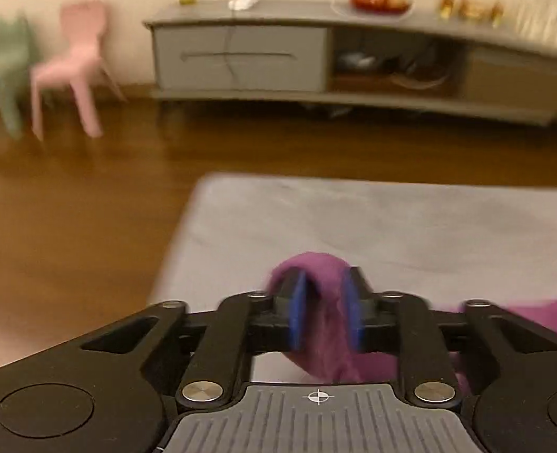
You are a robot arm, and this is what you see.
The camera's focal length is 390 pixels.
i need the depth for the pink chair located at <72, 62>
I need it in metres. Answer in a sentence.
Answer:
Its depth is about 1.51m.
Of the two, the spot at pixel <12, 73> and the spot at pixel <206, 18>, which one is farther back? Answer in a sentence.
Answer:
That would be the spot at pixel <12, 73>.
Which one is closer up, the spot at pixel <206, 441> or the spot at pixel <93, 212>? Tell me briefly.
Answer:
The spot at pixel <206, 441>.
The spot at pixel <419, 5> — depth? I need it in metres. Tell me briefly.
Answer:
Somewhere near 1.40m.
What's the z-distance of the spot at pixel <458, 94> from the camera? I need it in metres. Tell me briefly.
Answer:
About 1.45m from the camera.
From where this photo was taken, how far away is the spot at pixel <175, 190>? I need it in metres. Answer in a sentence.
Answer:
The depth is 1.45m.
